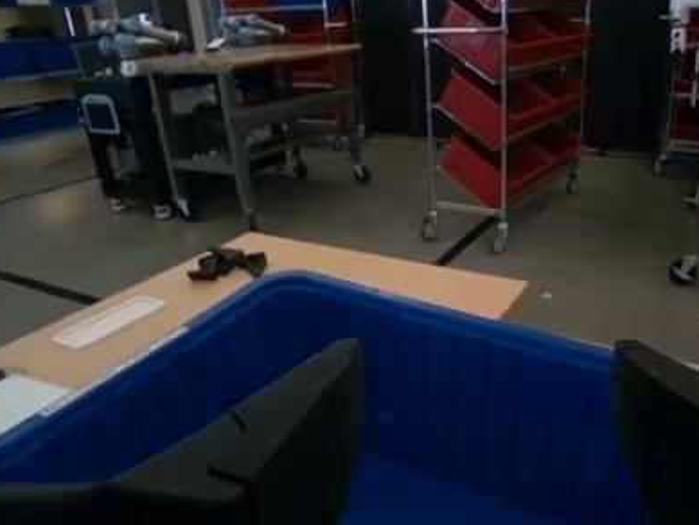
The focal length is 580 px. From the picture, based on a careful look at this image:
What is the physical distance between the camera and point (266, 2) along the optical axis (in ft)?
16.565

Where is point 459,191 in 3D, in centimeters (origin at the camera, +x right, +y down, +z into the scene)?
(70.3, -45.1, 364.3)

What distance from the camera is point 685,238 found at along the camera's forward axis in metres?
2.868

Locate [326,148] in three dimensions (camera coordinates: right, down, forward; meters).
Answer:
(-0.183, -0.998, 5.187)

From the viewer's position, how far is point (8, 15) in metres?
5.362

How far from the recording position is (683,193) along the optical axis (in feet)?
11.412

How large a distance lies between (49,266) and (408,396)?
3.223 m

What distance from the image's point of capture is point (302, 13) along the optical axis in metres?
4.919

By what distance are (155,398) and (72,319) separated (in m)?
0.733

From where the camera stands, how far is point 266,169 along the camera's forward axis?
4.702 meters

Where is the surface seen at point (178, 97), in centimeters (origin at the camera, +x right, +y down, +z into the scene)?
(-104.2, -102.6, 382.9)

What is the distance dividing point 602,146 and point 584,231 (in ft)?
4.486

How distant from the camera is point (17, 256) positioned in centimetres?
357.2

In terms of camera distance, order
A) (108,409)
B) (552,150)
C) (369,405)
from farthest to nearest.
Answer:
(552,150)
(369,405)
(108,409)

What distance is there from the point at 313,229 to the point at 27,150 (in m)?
3.853

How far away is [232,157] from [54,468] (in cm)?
325.2

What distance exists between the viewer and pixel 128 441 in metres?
0.486

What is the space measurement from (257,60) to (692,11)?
7.506 feet

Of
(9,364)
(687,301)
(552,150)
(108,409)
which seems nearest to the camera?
(108,409)

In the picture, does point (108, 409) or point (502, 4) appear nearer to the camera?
point (108, 409)

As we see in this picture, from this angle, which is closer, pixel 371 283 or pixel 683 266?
pixel 371 283

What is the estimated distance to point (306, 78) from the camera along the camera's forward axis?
4116mm
